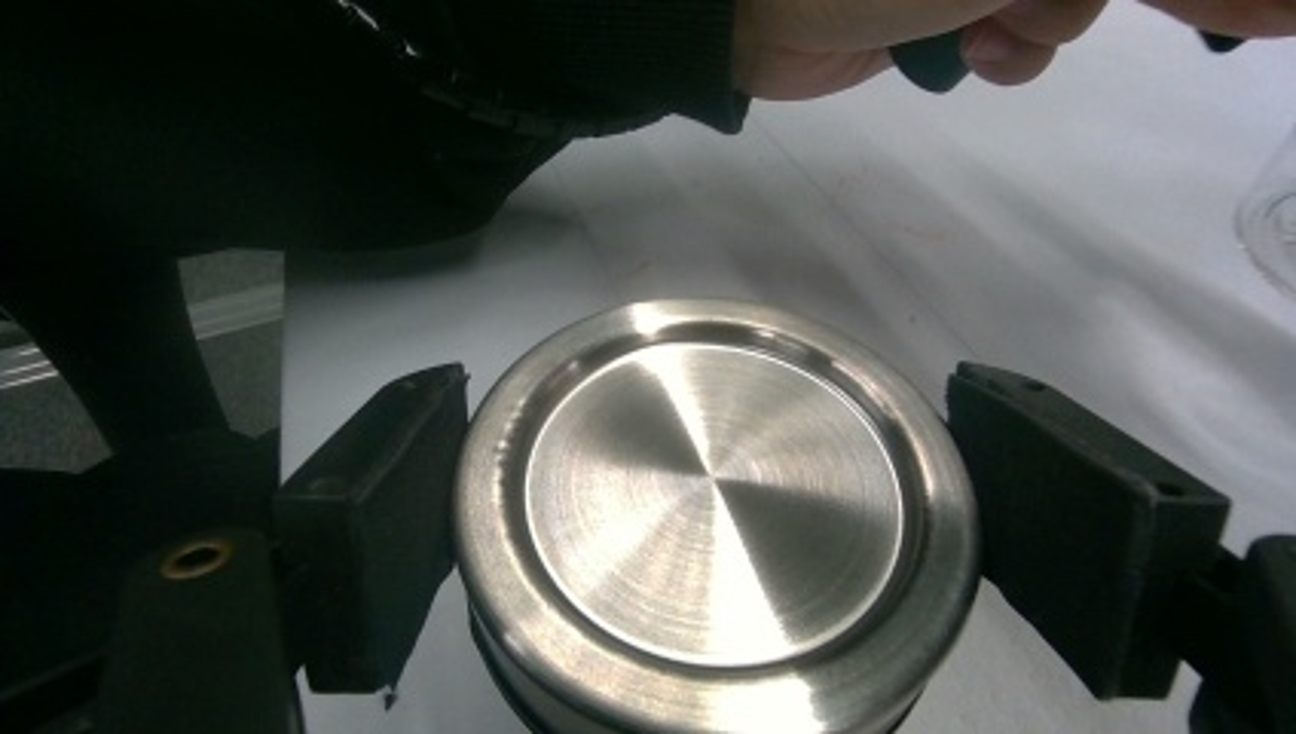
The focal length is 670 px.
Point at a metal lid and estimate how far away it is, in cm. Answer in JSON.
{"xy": [716, 515], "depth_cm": 7.5}
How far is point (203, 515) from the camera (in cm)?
20.7
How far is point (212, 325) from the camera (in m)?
1.106
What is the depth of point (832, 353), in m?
0.090
